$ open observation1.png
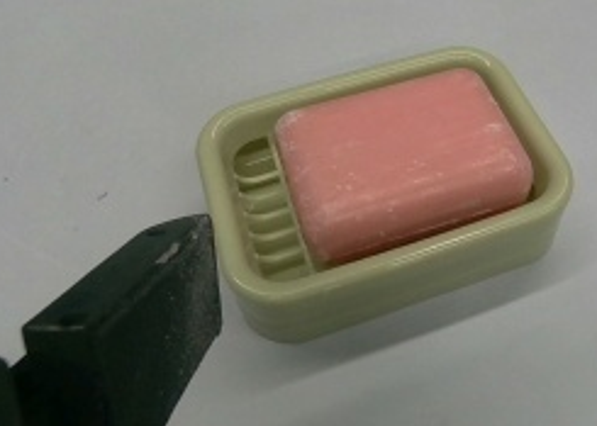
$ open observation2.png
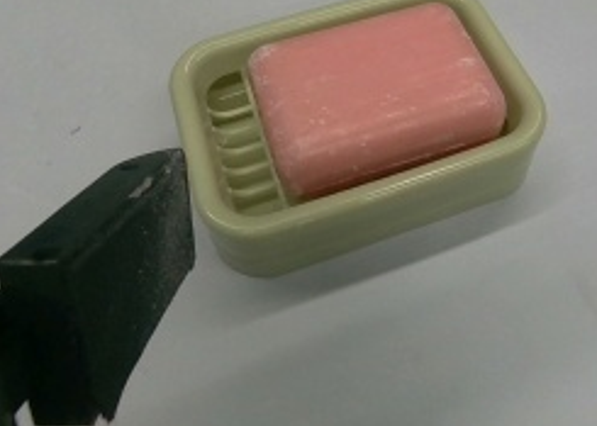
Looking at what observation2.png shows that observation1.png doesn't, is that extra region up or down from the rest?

down

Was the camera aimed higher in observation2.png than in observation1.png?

no

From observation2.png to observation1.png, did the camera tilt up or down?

up

